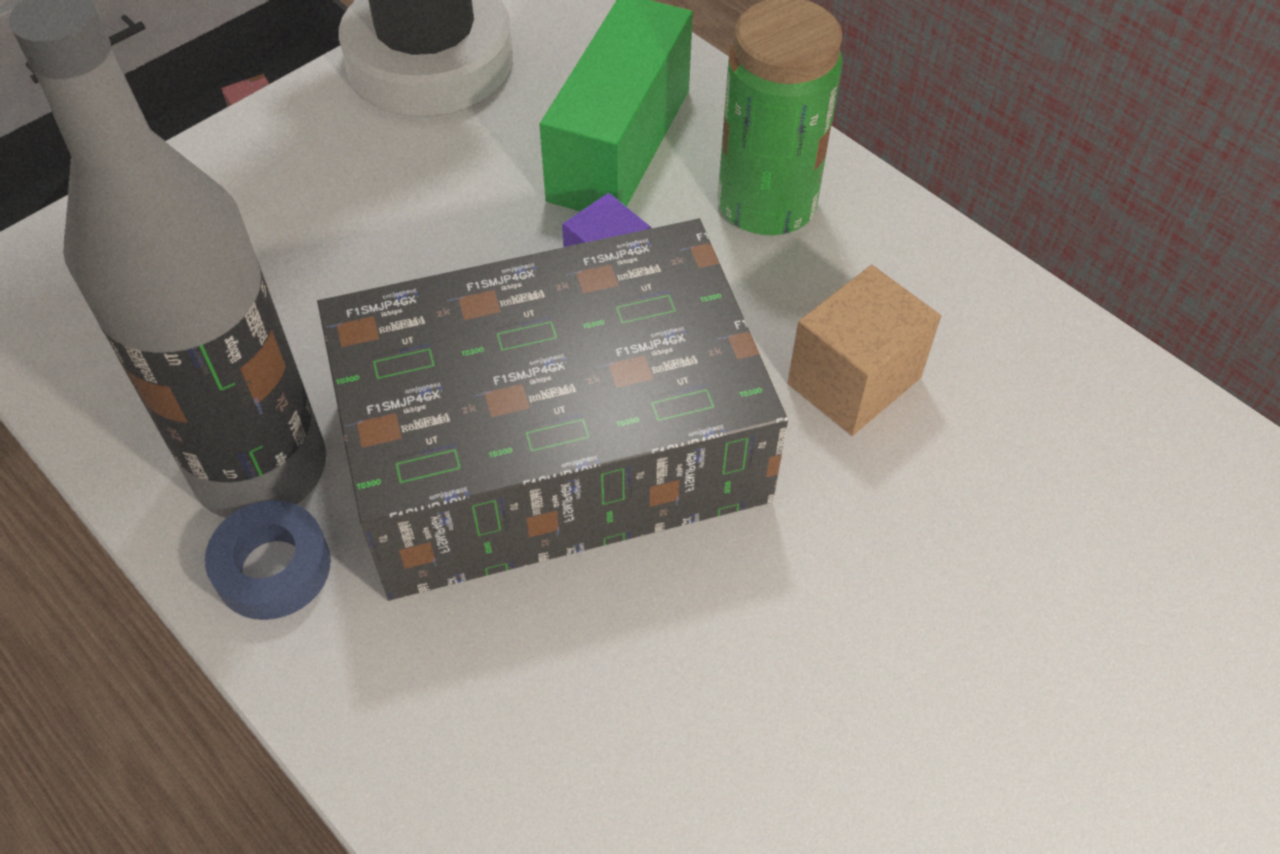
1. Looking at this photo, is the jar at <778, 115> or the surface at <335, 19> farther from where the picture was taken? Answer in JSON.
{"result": "surface at <335, 19>"}
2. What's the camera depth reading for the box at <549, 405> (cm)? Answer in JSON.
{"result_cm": 62.4}
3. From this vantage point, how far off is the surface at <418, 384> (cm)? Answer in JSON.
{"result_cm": 63.1}
